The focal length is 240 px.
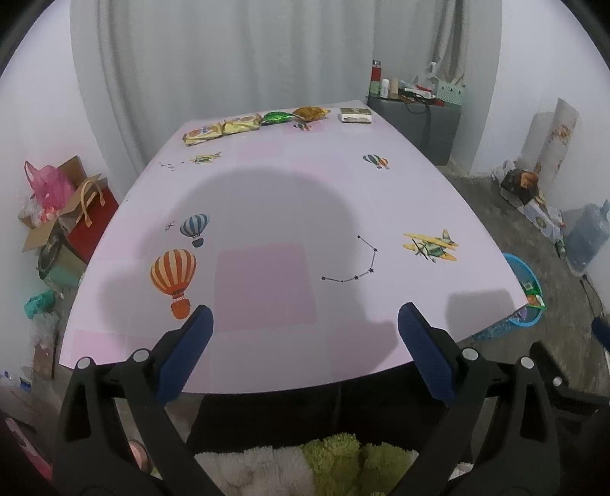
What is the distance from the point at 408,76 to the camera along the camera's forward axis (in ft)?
3.428

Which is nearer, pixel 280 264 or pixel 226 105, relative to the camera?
pixel 280 264

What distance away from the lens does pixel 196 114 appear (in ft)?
3.107

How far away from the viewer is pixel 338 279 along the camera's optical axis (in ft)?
0.725

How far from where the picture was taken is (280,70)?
877 mm

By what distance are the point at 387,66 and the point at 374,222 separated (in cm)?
126.6

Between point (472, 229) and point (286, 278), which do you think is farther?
point (472, 229)

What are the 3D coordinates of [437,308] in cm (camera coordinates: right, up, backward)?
(12.4, -6.2, -19.0)

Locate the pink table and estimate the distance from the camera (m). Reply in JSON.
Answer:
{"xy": [266, 190], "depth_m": 0.322}

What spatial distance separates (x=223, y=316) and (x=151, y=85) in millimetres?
1218

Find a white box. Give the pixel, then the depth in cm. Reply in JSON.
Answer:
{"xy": [355, 114], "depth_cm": 48.6}

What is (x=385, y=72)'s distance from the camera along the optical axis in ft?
3.325

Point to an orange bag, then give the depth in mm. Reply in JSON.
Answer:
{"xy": [311, 113], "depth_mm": 489}

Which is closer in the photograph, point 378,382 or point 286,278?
point 378,382

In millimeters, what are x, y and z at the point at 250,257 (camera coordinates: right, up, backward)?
(-59, -15, -243)

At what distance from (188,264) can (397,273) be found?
224mm

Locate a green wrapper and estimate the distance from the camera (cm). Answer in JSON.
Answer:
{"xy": [276, 117], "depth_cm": 49.8}

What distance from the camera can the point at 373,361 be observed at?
0.166 metres

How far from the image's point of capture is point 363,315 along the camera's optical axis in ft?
0.636

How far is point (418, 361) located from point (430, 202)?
26.9 centimetres

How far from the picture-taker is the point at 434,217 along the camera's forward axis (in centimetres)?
27.4
